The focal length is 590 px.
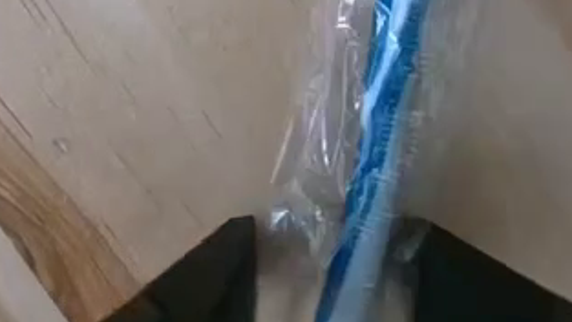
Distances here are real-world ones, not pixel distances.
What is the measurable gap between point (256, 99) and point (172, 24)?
0.79 inches

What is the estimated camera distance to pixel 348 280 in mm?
101

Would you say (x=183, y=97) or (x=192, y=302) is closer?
(x=192, y=302)

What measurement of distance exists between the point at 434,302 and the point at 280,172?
0.03 metres

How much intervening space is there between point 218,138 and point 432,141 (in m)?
0.04

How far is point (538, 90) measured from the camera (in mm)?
110

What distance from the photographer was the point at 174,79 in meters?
0.11

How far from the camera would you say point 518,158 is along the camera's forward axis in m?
0.11

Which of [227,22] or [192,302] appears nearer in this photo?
[192,302]

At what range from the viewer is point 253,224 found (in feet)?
0.34

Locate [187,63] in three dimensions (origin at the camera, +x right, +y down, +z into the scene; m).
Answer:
(-0.018, -0.018, 0.106)

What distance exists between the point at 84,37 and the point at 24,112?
1.7cm

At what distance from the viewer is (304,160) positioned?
104mm

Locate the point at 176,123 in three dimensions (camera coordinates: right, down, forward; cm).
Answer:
(-2.0, -0.7, 10.7)

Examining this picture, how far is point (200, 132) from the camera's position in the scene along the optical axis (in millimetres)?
107

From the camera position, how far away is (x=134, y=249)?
0.356 ft
